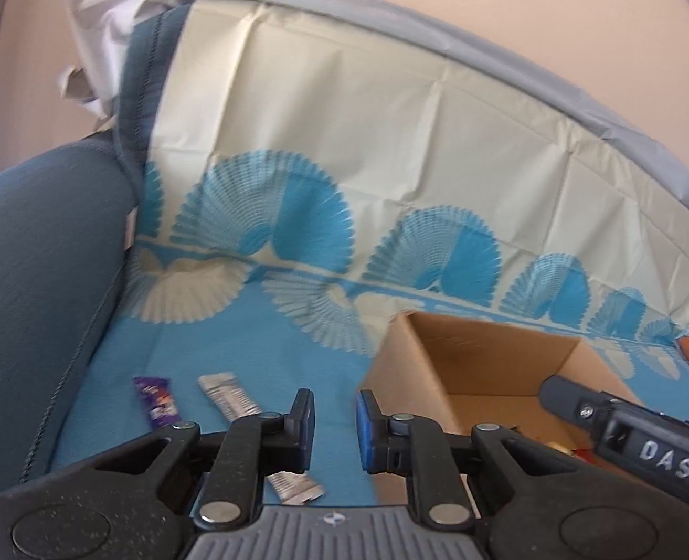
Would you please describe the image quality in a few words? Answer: Slightly soft and grainy.
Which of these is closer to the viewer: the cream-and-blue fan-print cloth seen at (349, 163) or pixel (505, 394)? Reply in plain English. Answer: Closer: pixel (505, 394)
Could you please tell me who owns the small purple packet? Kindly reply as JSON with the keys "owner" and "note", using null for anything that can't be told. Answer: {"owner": null, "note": "The photo can't show who owns the purple packet."}
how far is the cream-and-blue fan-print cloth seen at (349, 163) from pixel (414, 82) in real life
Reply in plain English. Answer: About 17.6 cm, straight-line.
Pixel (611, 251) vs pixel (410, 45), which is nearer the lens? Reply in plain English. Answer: pixel (410, 45)
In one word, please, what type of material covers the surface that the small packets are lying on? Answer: Fabric
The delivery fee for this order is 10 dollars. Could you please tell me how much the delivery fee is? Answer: The delivery fee is 10 dollars.
